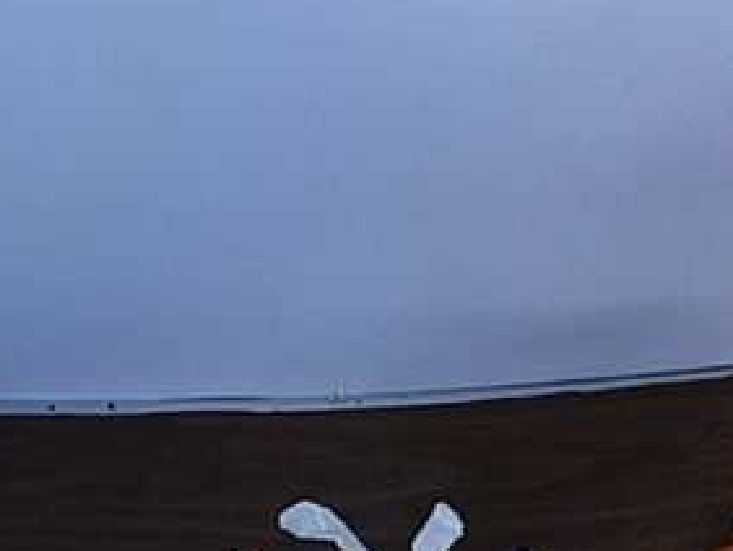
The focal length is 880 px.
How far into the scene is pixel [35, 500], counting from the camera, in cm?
61.1 centimetres
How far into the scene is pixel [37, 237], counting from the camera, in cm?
53.1 centimetres
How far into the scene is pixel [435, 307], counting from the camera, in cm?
53.1 centimetres
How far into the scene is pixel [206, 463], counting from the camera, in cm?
59.5 centimetres
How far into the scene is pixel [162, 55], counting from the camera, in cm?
41.0 centimetres
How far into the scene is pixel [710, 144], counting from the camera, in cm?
41.0 centimetres
